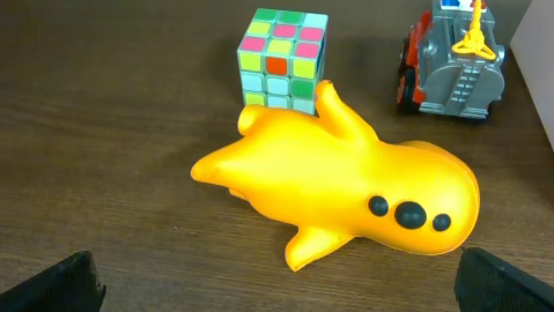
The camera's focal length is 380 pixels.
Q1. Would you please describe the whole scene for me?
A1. A yellow-orange toy with dark round spots at one end lies on a dark brown surface. Behind it are a cube puzzle with coloured squares and a grey and red toy vehicle with a yellow hook. Dark gripper tips show at the lower left and lower right edges.

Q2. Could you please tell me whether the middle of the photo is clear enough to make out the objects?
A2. Yes, the objects there are reasonably sharp and well lit.

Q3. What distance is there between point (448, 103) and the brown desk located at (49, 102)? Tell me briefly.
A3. The estimated distance from the brown desk located at (49, 102) to point (448, 103) is 30.9cm.

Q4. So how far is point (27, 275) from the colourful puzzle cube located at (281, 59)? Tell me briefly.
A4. Point (27, 275) and the colourful puzzle cube located at (281, 59) sit about 20.1cm from each other.

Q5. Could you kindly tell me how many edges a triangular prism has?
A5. Nine edges

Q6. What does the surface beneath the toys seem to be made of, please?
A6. Wood, or a wood-look material

